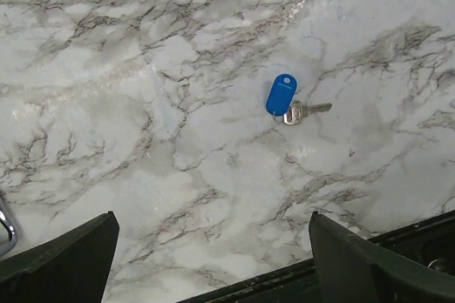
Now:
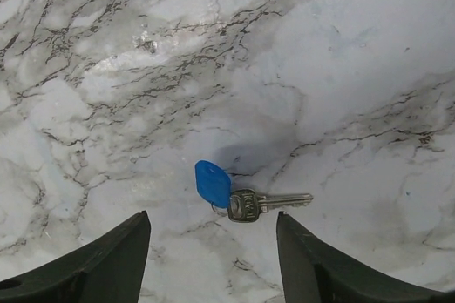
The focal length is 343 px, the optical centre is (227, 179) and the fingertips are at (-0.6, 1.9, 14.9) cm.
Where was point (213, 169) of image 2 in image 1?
[288, 80]
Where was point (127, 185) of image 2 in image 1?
[217, 108]
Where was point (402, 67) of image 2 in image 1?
[371, 27]
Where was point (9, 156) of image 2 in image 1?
[129, 93]
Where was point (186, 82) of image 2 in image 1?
[261, 36]
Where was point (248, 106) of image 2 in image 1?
[296, 50]
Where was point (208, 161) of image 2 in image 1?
[284, 77]
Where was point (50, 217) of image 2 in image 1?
[153, 139]
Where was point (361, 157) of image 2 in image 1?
[355, 77]
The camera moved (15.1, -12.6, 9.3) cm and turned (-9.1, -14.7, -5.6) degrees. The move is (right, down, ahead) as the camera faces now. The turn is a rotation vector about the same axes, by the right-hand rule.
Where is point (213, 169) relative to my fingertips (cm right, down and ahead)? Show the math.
Same point in image 1: (288, 80)
Lens distortion: small
With the camera's turn undone = (288, 80) rotated by (9.1, 14.7, 5.6) degrees = (407, 17)
Parallax in x = 407 - 213 = 194 px
Pixels from centre = 407 - 227 = 180 px
Depth = (focal length * move right - pixels from centre * move ahead) / parallax = (343 * 15.1 - 180 * 9.3) / 194 = (5179.3 - 1674) / 194 = 3505.3 / 194 = 18.1 cm
Right of the camera = (x - centre x) * depth / focal length = (213 - 227) * 18.1 / 343 = -0.7 cm
Down from the camera = (y - centre y) * depth / focal length = (169 - 179) * 18.1 / 343 = -0.5 cm
From the fingertips = (right, down, depth) - fingertips = (-0.7, -0.5, 18.1) - (-0.6, 1.9, 14.9) = (-0.1, -2.4, 3.2) cm
Between the fingers? no
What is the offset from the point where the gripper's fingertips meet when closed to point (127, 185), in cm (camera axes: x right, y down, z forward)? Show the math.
Same point in image 1: (217, 108)
Lens distortion: small
With the camera's turn undone = (217, 108) rotated by (9.1, 14.7, 5.6) degrees = (319, 49)
Parallax in x = 319 - 127 = 192 px
Pixels from centre = 319 - 227 = 92 px
Depth = (focal length * move right - pixels from centre * move ahead) / parallax = (343 * 15.1 - 92 * 9.3) / 192 = (5179.3 - 855.6) / 192 = 4323.7 / 192 = 22.5 cm
Right of the camera = (x - centre x) * depth / focal length = (127 - 227) * 22.5 / 343 = -6.6 cm
Down from the camera = (y - centre y) * depth / focal length = (185 - 179) * 22.5 / 343 = 0.4 cm
From the fingertips = (right, down, depth) - fingertips = (-6.6, 0.4, 22.5) - (-0.6, 1.9, 14.9) = (-6.0, -1.5, 7.6) cm
Between the fingers? no
